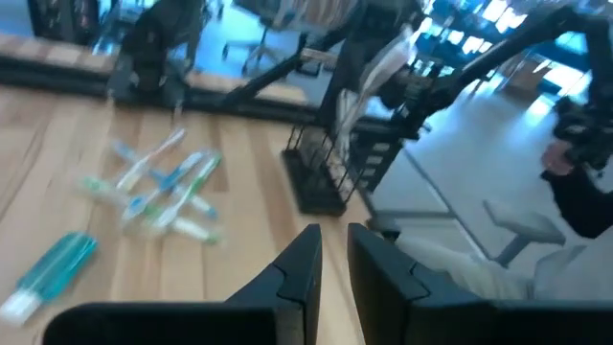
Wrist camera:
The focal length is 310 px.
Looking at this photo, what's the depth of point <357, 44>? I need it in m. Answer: Around 0.372 metres
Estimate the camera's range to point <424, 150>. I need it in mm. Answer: Around 2870 millimetres
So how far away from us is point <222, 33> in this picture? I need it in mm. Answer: Around 3473 millimetres
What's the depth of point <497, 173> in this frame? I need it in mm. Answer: Around 3015 millimetres
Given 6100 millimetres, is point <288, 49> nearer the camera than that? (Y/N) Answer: Y
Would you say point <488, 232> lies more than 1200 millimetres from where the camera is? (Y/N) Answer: Y
